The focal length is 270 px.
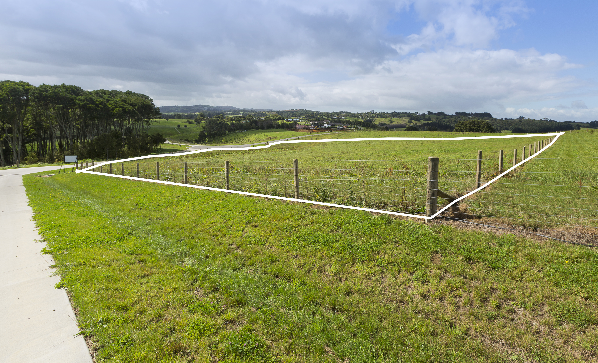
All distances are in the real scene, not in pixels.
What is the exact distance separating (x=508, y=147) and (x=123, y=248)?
3294 cm

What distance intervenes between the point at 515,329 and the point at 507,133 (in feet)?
267

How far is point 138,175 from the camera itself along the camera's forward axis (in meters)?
19.6

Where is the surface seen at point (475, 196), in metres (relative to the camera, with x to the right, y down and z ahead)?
(5.01, 0.43, 7.70)

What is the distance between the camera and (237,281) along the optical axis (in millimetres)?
4551

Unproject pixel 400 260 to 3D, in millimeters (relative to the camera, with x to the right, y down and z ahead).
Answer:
(1776, 1384, 4730)

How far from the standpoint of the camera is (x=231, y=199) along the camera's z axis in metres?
9.27

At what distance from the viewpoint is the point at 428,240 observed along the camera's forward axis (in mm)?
5129

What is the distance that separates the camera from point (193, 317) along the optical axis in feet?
11.9

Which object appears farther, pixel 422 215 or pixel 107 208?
pixel 107 208

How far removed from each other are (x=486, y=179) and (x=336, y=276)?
9.21 meters

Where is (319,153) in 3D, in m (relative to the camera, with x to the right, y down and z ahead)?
(2.36, -3.21, 30.67)

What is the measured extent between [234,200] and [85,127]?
247 ft

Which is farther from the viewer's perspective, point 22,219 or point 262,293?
point 22,219

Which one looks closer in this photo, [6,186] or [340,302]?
[340,302]

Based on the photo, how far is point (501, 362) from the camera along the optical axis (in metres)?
2.89

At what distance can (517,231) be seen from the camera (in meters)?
5.12

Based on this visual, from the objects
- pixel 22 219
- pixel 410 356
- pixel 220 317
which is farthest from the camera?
pixel 22 219

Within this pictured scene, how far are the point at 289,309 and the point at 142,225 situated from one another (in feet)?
20.5

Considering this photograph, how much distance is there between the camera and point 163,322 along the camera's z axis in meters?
3.57

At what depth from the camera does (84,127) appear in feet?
209

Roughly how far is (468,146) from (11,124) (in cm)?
8038

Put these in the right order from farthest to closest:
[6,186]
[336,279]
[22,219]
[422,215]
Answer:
[6,186] → [22,219] → [422,215] → [336,279]
